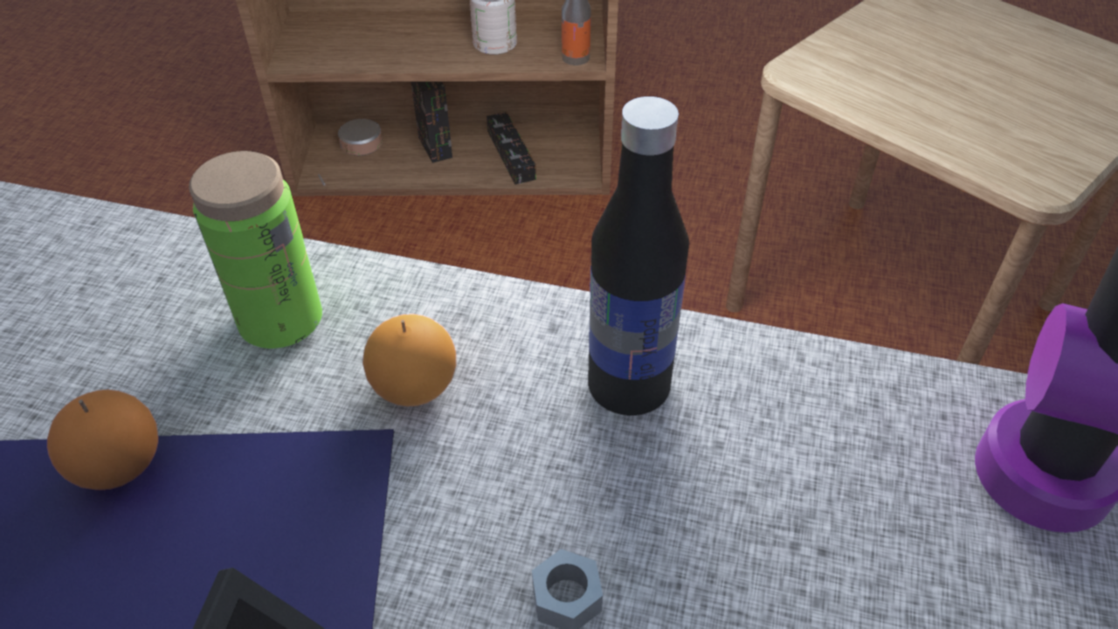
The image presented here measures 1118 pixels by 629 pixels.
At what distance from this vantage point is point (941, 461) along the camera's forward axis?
627 mm

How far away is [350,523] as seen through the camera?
59.4 centimetres

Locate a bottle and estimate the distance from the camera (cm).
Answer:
(638,268), 55.2 cm

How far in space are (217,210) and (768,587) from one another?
1.364ft

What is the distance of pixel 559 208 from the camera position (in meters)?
1.790

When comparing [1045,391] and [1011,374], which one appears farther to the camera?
[1011,374]

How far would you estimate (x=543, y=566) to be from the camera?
0.554 metres

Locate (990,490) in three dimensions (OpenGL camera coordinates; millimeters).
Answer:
(277, -113, -602)

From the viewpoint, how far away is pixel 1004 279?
1.171 meters

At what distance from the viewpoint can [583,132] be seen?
1930mm

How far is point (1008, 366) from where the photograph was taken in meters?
1.515

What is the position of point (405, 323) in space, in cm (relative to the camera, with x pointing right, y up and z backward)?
(-10.4, -0.6, -63.6)

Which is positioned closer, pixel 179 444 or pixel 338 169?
pixel 179 444

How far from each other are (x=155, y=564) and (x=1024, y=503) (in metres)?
0.538

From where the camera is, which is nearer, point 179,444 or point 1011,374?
point 179,444

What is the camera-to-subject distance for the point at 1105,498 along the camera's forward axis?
1.861ft

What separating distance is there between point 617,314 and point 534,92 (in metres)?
1.393

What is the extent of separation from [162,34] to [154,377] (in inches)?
72.03
